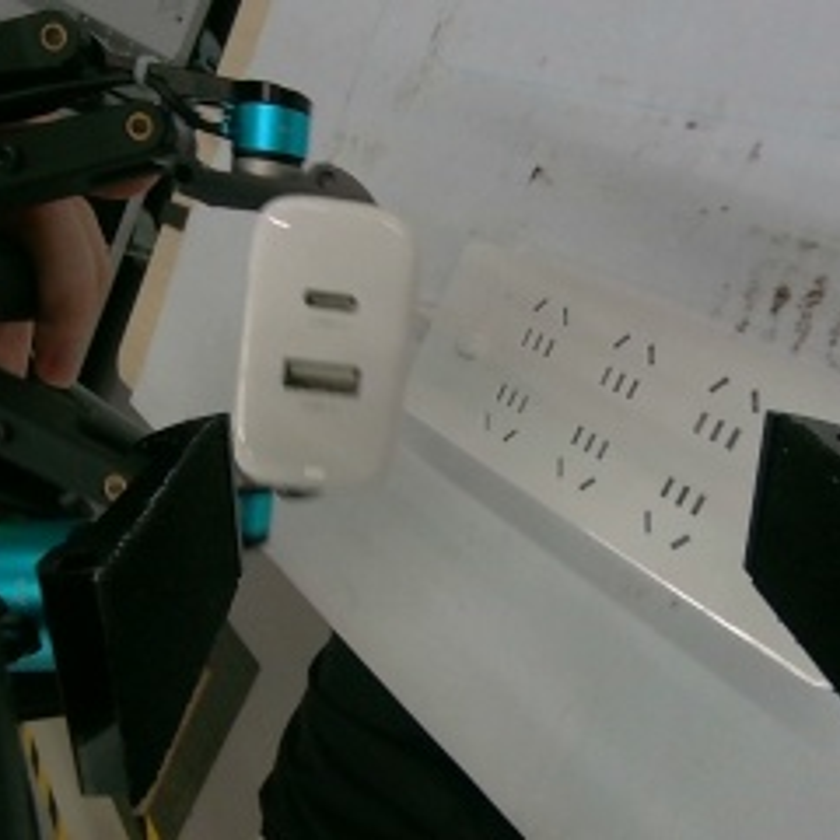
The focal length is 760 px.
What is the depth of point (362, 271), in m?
0.145
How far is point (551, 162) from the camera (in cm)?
35.0
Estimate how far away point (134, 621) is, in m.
0.073
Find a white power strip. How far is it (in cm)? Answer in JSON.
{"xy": [600, 393], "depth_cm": 28.8}
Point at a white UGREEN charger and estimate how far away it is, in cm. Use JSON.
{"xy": [330, 288], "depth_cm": 14.4}
